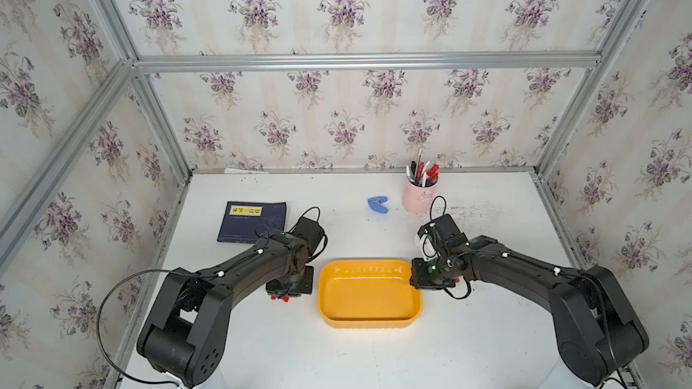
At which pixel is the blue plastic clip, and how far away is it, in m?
(376, 203), 1.126 m
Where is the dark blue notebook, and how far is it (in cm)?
(242, 222), 107.9 cm
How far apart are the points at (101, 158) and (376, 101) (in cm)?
71.8
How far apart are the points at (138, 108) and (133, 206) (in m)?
0.268
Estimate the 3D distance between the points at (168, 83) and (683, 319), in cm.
133.8
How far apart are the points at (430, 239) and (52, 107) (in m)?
0.792
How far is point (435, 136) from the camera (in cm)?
118.6
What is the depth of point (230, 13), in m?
0.895
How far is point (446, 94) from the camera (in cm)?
107.5
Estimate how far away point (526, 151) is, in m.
1.225
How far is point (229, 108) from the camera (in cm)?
109.3
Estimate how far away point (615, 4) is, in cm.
88.6
